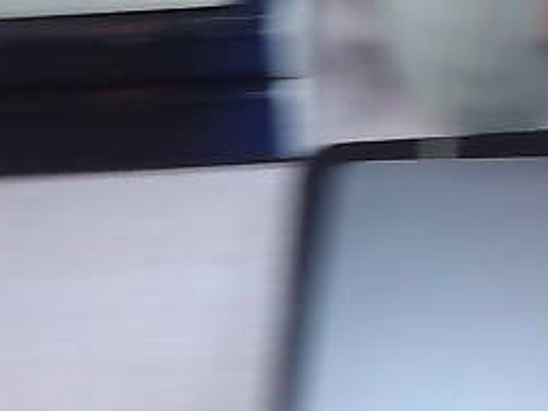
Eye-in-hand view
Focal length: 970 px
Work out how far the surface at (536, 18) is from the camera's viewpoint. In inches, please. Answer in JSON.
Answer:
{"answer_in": 12.1}
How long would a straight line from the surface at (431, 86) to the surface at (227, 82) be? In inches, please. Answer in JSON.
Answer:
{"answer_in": 2.9}
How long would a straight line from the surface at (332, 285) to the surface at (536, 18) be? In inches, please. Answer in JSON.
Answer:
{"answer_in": 4.5}
